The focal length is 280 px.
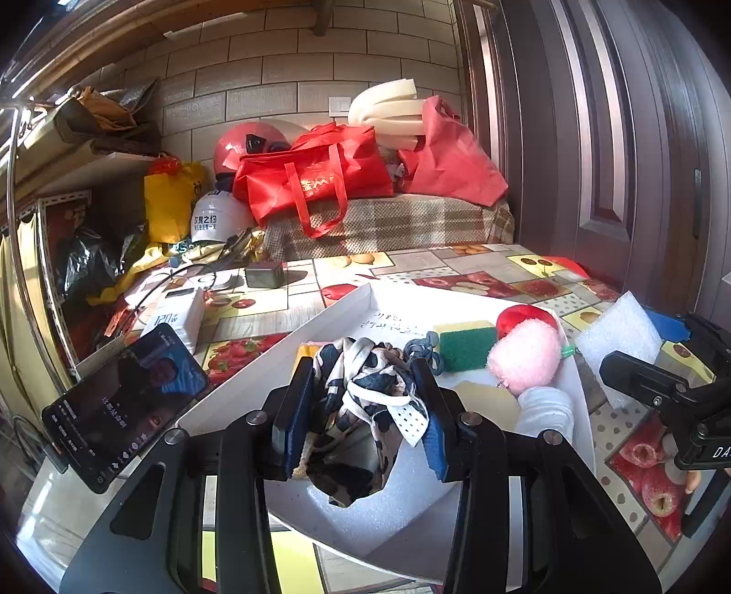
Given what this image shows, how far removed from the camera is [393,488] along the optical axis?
0.142 m

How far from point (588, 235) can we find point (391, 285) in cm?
76.1

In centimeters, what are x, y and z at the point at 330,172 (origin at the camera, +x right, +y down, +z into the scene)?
(-7.6, -30.7, 63.0)

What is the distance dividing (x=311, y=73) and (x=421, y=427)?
115.0 cm

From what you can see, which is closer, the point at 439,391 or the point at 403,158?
the point at 439,391

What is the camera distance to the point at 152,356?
0.188 metres

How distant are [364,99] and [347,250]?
0.457 meters

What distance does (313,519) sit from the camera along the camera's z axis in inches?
4.93

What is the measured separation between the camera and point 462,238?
0.747 meters

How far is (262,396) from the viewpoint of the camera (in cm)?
21.6

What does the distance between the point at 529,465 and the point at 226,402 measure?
0.195m

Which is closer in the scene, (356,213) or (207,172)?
(356,213)

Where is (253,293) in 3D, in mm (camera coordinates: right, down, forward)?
(-186, -10, 460)

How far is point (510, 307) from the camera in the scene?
28.1 centimetres

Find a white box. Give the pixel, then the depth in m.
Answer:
(175, 315), 0.296 m

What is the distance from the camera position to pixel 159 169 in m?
0.579

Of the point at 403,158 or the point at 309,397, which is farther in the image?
the point at 403,158

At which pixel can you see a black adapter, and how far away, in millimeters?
(265, 274), 472 millimeters

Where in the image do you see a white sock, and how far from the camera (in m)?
(545, 408), 0.136 m

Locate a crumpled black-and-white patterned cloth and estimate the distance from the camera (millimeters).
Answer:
(365, 392), 89 millimeters

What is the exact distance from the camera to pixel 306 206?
0.643 meters

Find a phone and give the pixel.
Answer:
[123, 402]

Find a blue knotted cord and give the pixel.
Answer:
(422, 344)
